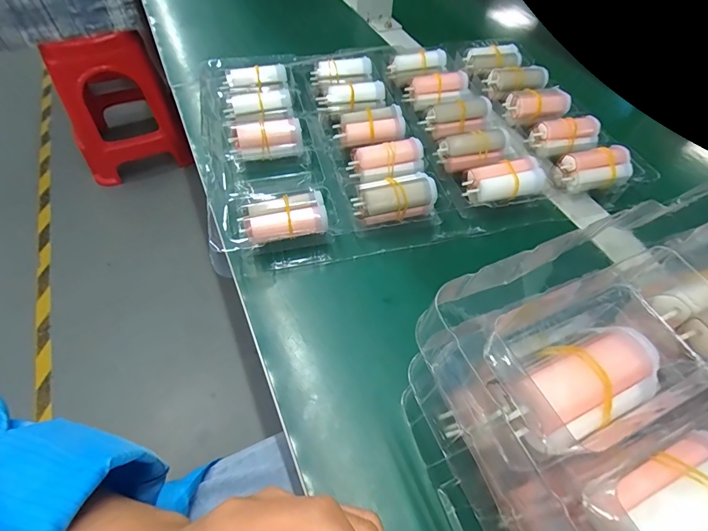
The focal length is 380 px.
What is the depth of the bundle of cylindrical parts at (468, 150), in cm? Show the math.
Edges: (437, 157), (509, 137)
Physical span ≈ 7.1 cm
Span in pixels = sqrt((509 - 437)^2 + (157 - 137)^2) = 75 px
Distance from the camera = focal length * physical span / span in pixels = 380 * 7.1 / 75 = 36.0 cm
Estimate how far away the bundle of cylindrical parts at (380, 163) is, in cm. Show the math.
Edges: (346, 169), (423, 153)
Physical span ≈ 7.3 cm
Span in pixels = sqrt((423 - 346)^2 + (169 - 153)^2) = 79 px
Distance from the camera = focal length * physical span / span in pixels = 380 * 7.3 / 79 = 35.1 cm
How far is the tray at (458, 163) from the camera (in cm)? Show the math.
Edges: (209, 234), (657, 172)
Physical span ≈ 45.4 cm
Span in pixels = sqrt((657 - 209)^2 + (234 - 172)^2) = 452 px
Distance from the camera = focal length * physical span / span in pixels = 380 * 45.4 / 452 = 38.2 cm
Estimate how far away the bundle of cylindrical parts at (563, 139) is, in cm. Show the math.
Edges: (526, 144), (600, 128)
Physical span ≈ 7.7 cm
Span in pixels = sqrt((600 - 526)^2 + (144 - 128)^2) = 76 px
Distance from the camera = focal length * physical span / span in pixels = 380 * 7.7 / 76 = 38.5 cm
